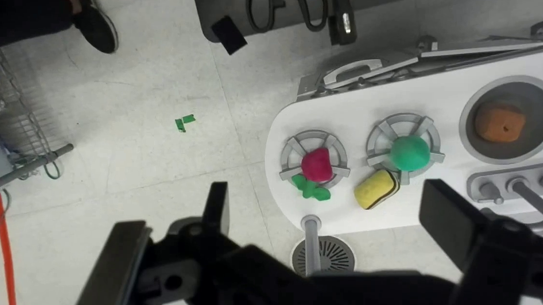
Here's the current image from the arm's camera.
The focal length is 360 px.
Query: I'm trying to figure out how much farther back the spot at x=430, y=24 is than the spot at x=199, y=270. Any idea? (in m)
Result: 0.921 m
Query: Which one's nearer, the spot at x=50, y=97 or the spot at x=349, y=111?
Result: the spot at x=349, y=111
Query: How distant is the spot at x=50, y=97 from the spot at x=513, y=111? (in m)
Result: 1.384 m
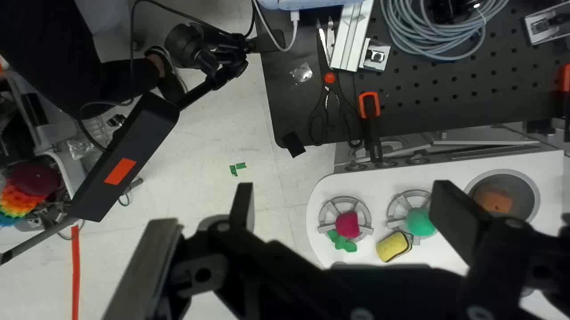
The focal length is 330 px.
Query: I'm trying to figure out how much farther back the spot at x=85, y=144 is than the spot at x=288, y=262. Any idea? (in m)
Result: 1.290 m
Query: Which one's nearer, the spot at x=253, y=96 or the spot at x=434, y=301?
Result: the spot at x=434, y=301
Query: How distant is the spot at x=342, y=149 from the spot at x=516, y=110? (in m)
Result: 0.594 m
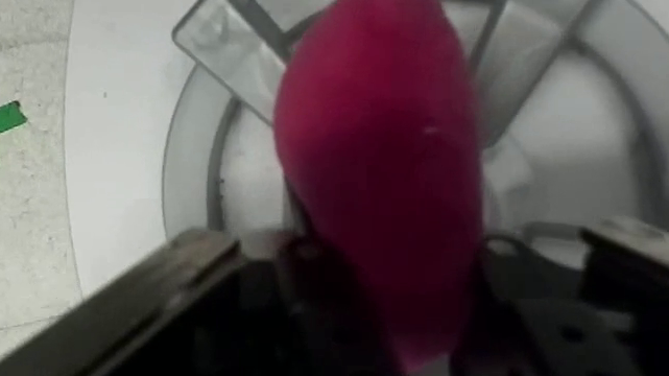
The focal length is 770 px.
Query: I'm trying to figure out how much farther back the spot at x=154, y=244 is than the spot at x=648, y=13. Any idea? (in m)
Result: 0.053 m
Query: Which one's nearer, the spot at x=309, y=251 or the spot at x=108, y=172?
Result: the spot at x=309, y=251
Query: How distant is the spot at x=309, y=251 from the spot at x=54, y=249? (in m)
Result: 0.694 m
